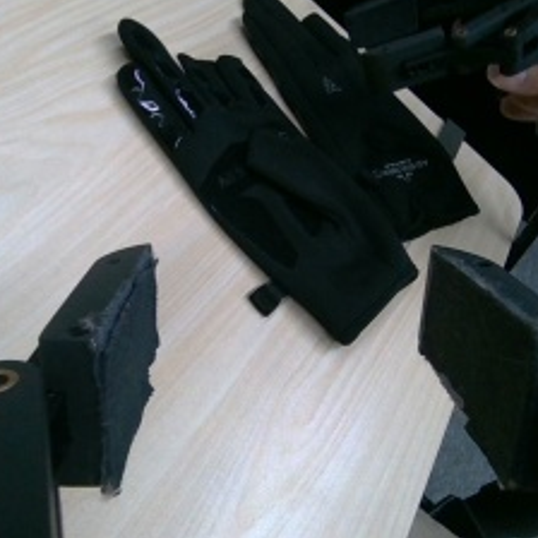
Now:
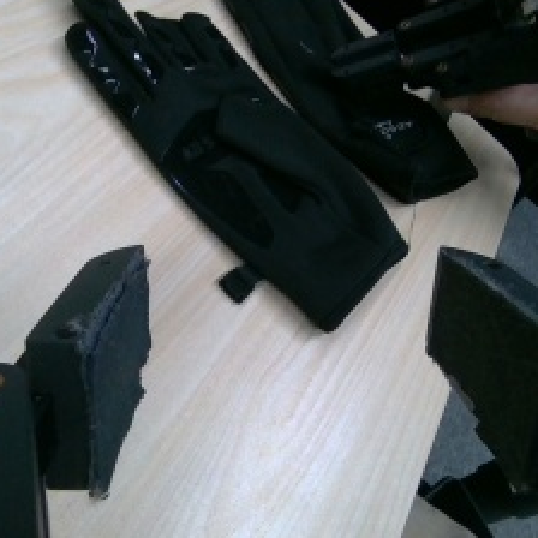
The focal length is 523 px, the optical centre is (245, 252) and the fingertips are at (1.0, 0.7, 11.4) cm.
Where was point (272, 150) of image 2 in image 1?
[296, 180]
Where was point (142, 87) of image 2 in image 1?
[183, 121]
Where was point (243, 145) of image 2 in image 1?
[271, 174]
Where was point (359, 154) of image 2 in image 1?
[373, 189]
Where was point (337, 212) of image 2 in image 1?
[353, 236]
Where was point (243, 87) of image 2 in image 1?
[271, 122]
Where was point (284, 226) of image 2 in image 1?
[306, 249]
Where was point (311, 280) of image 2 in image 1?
[330, 298]
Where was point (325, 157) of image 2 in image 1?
[343, 188]
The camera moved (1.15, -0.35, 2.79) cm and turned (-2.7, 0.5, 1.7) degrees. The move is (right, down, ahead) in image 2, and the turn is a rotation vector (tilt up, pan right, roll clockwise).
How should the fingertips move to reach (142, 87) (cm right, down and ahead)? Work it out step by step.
Same point in image 1: (183, 121)
Lens distortion: small
Without the rotation = (183, 121) rotated by (2.7, -0.5, -1.7) degrees = (173, 96)
Disparity in x = 173 - 142 = 31 px
Pixels from centre = 173 - 245 = -72 px
Depth = (focal length * move right - pixels from centre * move ahead) / disparity = (523 * 1.15 - (-72) * 2.79) / 31 = (601.45 - (-200.88)) / 31 = 802.33 / 31 = 25.9 cm
Right of the camera = (x - centre x) * depth / focal length = (142 - 245) * 25.9 / 523 = -5.1 cm
Down from the camera = (y - centre y) * depth / focal length = (87 - 252) * 25.9 / 523 = -8.2 cm
Offset = (right, down, depth) - fingertips = (-5.1, -8.2, 25.9) - (1.0, 0.7, 11.4) = (-6.1, -8.9, 14.5) cm
Would closing now pinch that exact spot? no
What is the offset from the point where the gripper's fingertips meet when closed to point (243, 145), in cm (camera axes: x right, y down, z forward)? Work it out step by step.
Same point in image 1: (271, 174)
Lens distortion: small
Without the rotation = (271, 174) rotated by (2.7, -0.5, -1.7) degrees = (264, 148)
Disparity in x = 264 - 243 = 21 px
Pixels from centre = 264 - 245 = 19 px
Depth = (focal length * move right - pixels from centre * move ahead) / disparity = (523 * 1.15 - 19 * 2.79) / 21 = (601.45 - 53.01) / 21 = 548.44 / 21 = 26.1 cm
Right of the camera = (x - centre x) * depth / focal length = (243 - 245) * 26.1 / 523 = -0.1 cm
Down from the camera = (y - centre y) * depth / focal length = (145 - 252) * 26.1 / 523 = -5.3 cm
Offset = (right, down, depth) - fingertips = (-0.1, -5.3, 26.1) - (1.0, 0.7, 11.4) = (-1.1, -6.0, 14.7) cm
Would closing now pinch that exact spot? no
